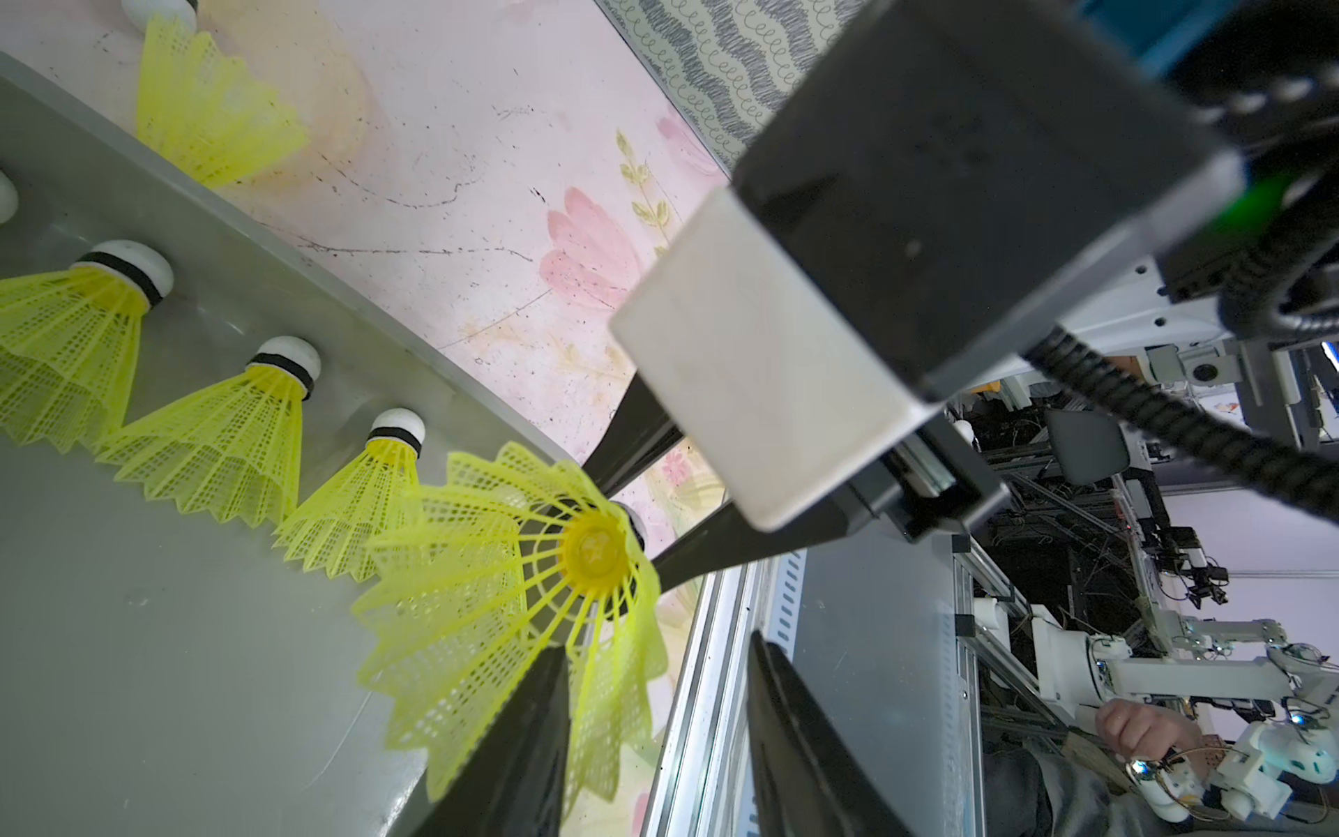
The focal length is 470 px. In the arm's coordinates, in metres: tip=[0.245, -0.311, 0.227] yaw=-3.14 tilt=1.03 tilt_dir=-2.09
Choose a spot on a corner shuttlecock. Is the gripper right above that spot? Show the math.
Corner shuttlecock: at (360, 507)
Going straight down, the gripper lands at: (644, 670)
Gap right in the picture ≈ -0.038 m
Gap up in the picture ≈ 0.048 m
Picture right, in the arm's axes = (cos(yaw), sin(yaw)) = (cos(-3.14), sin(-3.14)) = (-1.000, -0.002)
Picture up, in the arm's axes = (-sin(yaw), cos(yaw)) = (0.002, -1.000)
Move = gap right · picture right + gap up · picture up = -0.038 · (-1.000, -0.002) + 0.048 · (0.002, -1.000) = (0.038, -0.048) m
Goal = tip + move = (0.245, -0.311) + (0.038, -0.048) = (0.283, -0.359) m
Length of the move = √(0.038² + (-0.048)²) = 0.061 m
Lined up (within 0.02 m)? 0.061 ≥ 0.02, so no
